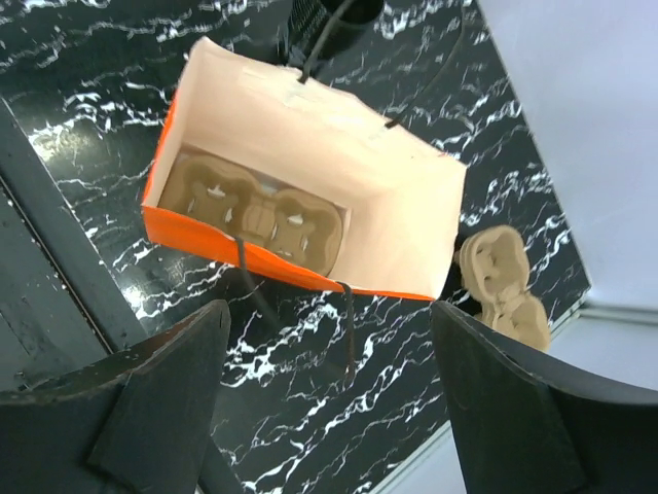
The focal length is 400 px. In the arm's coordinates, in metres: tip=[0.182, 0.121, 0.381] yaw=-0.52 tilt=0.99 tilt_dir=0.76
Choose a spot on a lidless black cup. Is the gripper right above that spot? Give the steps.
Lidless black cup: pixel (309, 18)
Where the gripper would land: (206, 284)
Gap right in the image ≈ 0.087 m
Gap up in the image ≈ 0.286 m
Image right, in the arm's axes = (cos(yaw), sin(yaw)) = (cos(-0.52), sin(-0.52)) = (0.868, -0.497)
Image up, in the arm's axes = (-sin(yaw), cos(yaw)) = (0.497, 0.868)
Move = gap right × image right + gap up × image up = 0.087 × (0.868, -0.497) + 0.286 × (0.497, 0.868) = (0.218, 0.205) m
New position = tip + move = (0.182, 0.121) + (0.218, 0.205) = (0.400, 0.326) m
Distance to move = √(0.218² + 0.205²) = 0.299 m
Lined up (within 0.02 m)? 0.299 ≥ 0.02, so no
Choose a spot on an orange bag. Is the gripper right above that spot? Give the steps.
Orange bag: pixel (306, 136)
Where the gripper would land: (206, 284)
Gap right in the image ≈ 0.060 m
Gap up in the image ≈ 0.132 m
Image right, in the arm's axes = (cos(yaw), sin(yaw)) = (cos(-0.52), sin(-0.52)) = (0.868, -0.497)
Image up, in the arm's axes = (-sin(yaw), cos(yaw)) = (0.497, 0.868)
Move = gap right × image right + gap up × image up = 0.060 × (0.868, -0.497) + 0.132 × (0.497, 0.868) = (0.118, 0.085) m
New position = tip + move = (0.182, 0.121) + (0.118, 0.085) = (0.300, 0.206) m
Distance to move = √(0.118² + 0.085²) = 0.145 m
Lined up (within 0.02 m)? 0.145 ≥ 0.02, so no
